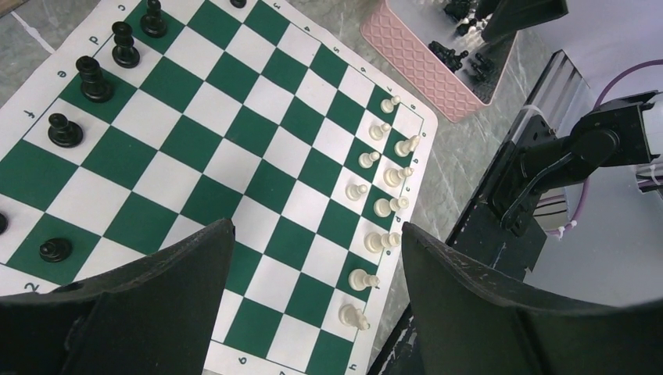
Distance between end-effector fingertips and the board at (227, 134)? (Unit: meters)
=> 0.175
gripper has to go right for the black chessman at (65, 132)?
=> Nope.
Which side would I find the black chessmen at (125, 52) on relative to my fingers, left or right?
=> left
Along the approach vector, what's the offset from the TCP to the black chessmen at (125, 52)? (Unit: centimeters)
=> 15.9
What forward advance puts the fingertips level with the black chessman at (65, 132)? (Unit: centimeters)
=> 8.9
